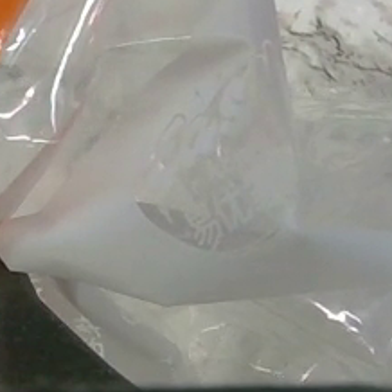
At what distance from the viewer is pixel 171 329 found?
31.2cm

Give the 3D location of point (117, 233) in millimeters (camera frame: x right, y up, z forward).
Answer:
(-14, -7, 140)

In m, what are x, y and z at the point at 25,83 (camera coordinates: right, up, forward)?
(-0.027, 0.018, 0.122)

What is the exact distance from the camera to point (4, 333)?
9.1cm

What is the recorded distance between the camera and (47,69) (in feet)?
0.403

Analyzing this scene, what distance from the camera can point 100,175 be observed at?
0.444 ft

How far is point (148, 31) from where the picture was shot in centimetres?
13.4

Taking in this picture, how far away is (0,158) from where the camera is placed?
4.85 inches

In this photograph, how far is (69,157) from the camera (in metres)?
0.131

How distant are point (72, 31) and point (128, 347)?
8.42 inches

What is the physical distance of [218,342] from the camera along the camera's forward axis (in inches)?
12.05

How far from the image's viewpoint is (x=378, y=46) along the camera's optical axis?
0.293m

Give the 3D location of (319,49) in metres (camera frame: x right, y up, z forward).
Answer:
(0.043, 0.054, 0.300)
